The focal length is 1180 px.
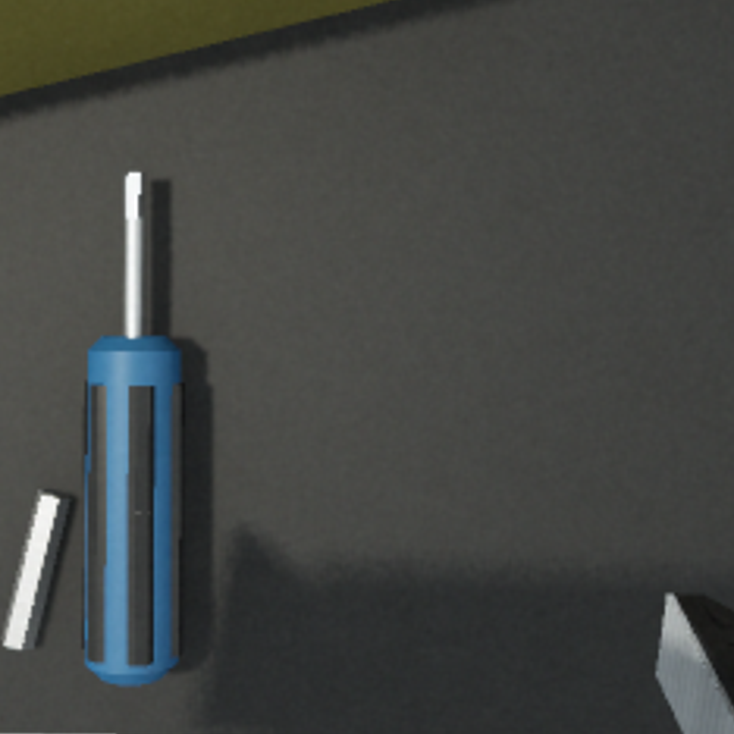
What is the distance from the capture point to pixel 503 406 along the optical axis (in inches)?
10.35

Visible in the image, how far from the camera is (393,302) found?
262 millimetres

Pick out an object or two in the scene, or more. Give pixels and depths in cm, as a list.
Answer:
- screwdriver [133, 484]: 24.4 cm

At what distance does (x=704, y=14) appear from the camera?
0.844ft

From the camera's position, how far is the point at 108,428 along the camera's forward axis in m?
0.245

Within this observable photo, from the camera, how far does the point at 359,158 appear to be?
0.855ft

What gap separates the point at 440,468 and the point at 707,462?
5.6 cm

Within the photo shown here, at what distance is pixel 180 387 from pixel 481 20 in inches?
4.10

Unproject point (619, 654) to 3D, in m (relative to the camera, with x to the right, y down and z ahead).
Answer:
(0.052, 0.060, 0.265)

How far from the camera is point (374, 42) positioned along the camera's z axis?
259 millimetres

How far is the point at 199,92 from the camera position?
0.855ft

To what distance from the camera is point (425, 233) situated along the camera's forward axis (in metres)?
0.261

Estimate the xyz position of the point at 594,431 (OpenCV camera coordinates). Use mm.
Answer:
(48, 13, 263)
